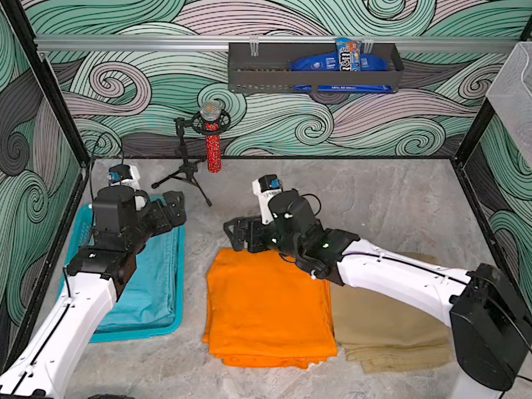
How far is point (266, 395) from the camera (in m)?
0.805
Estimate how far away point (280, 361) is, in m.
0.833
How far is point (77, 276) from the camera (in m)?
0.552
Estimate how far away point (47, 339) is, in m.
0.463
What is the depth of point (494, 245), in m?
1.087
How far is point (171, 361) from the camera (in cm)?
84.8
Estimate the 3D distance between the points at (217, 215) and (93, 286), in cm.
58.0
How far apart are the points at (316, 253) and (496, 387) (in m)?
0.282
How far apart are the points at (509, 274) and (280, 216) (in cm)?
75.3
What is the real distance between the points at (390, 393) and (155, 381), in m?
0.482
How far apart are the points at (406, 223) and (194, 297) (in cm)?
59.9
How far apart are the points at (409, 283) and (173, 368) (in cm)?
55.1
